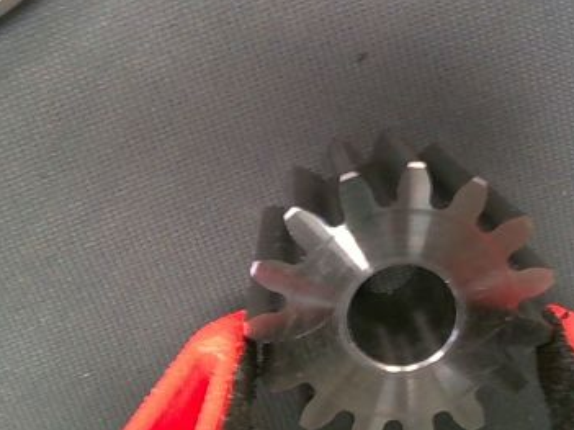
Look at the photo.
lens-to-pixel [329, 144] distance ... 10.2 centimetres
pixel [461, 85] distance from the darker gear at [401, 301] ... 3.7 centimetres
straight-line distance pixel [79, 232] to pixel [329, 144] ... 4.3 centimetres
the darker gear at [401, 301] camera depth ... 9.1 centimetres
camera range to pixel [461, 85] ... 10.0 centimetres
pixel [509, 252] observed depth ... 8.1 centimetres
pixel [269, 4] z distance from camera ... 9.6 centimetres
